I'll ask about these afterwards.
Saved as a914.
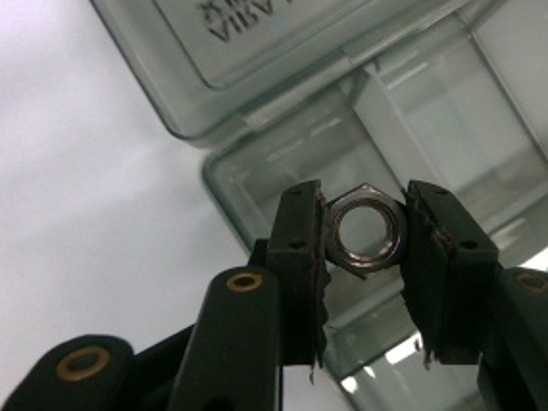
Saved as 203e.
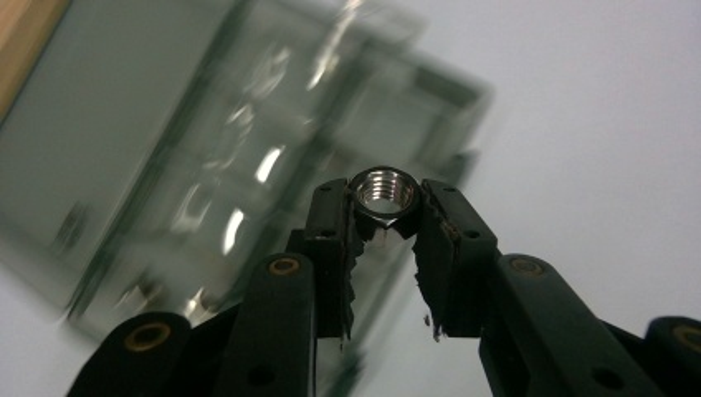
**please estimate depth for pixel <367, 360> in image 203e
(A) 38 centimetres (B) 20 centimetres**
(B)

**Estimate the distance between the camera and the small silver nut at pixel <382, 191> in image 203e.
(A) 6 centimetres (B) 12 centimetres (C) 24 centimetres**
(B)

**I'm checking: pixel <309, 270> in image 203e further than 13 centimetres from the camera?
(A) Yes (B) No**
(B)

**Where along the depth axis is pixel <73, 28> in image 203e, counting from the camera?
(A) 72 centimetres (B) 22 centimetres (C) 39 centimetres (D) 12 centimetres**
(B)

